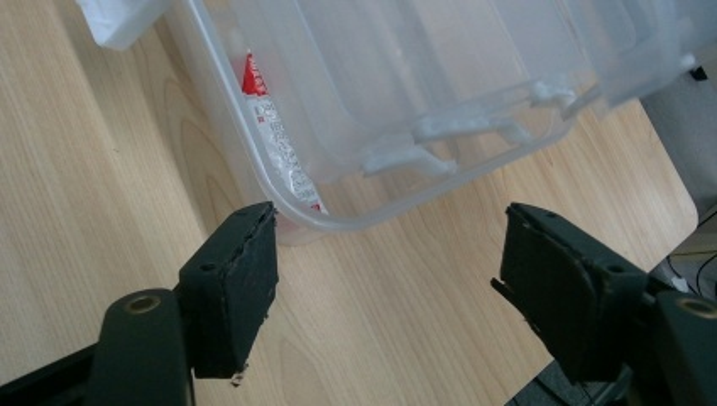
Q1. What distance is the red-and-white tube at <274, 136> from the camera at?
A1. about 22.5 cm

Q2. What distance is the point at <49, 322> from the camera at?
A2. about 17.8 cm

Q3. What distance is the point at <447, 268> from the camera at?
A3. about 27.3 cm

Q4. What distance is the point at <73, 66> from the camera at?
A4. about 21.1 cm

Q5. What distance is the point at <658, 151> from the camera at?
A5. about 40.7 cm

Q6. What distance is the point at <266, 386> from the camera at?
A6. about 20.8 cm

